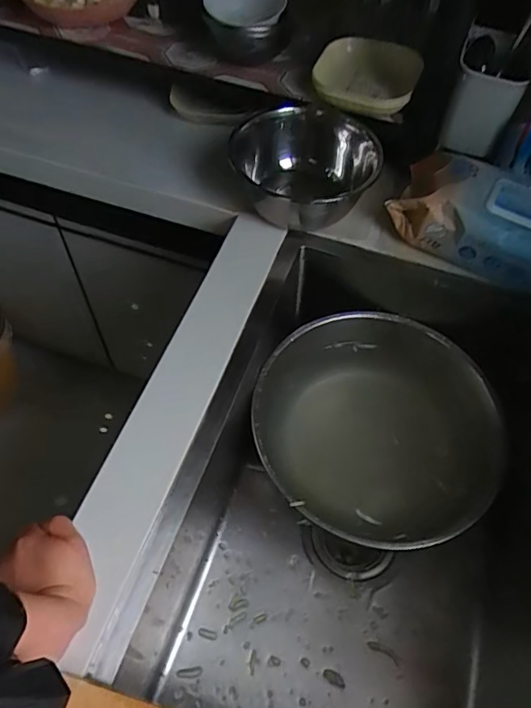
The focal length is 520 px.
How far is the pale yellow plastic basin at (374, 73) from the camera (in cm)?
69.8
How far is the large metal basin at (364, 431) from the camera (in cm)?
68.6
